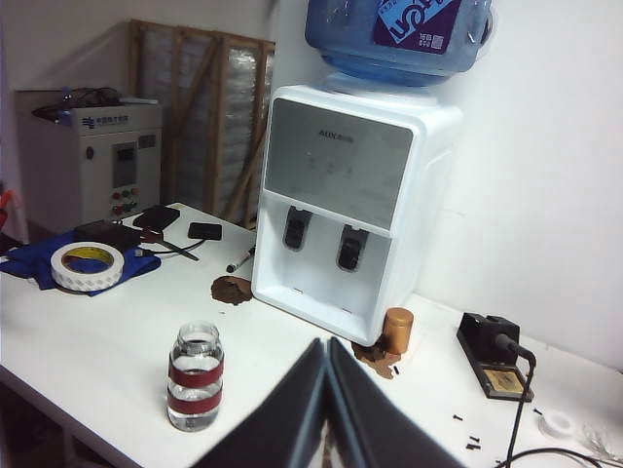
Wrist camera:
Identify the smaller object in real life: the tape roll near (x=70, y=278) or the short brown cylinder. The short brown cylinder
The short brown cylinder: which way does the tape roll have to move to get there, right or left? Right
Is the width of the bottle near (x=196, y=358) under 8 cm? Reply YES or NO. YES
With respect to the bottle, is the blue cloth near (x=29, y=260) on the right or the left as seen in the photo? Left
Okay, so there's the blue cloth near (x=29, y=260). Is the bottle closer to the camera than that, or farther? Closer
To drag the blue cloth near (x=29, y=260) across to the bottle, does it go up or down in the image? Down
